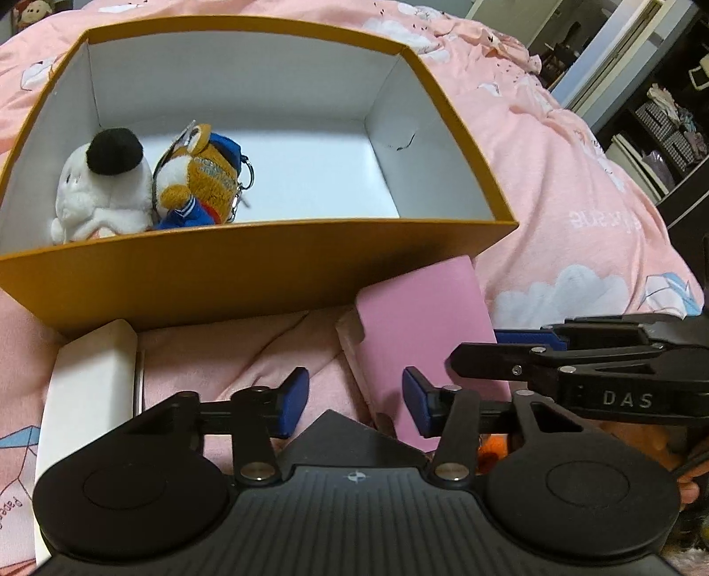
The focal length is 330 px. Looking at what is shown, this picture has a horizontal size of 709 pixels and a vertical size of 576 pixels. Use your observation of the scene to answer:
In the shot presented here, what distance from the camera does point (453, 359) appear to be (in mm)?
163

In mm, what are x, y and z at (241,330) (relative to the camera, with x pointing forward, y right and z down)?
(202, -73, 21)

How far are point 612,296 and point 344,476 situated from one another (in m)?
0.260

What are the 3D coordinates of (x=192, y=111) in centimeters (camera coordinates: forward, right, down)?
(24.5, -15.2, -17.1)

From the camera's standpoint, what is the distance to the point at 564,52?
8.553 ft

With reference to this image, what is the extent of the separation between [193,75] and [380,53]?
0.166 meters

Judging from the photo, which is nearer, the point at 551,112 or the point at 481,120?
the point at 481,120

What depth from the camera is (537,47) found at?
8.615ft

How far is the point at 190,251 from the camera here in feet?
0.382

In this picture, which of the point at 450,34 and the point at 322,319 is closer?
the point at 322,319

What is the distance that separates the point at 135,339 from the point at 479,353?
0.191 meters

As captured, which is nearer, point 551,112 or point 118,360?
point 118,360

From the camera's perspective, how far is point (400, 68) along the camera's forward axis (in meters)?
0.254

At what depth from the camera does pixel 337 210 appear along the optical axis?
10.76 inches

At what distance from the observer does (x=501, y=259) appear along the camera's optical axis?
24.2cm

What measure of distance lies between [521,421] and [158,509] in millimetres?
88

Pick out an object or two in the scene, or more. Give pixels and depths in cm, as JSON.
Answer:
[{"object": "orange box", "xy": [248, 270], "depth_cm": 14.7}, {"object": "white case", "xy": [91, 386], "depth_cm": 11.9}]

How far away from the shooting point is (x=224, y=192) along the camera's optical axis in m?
0.185
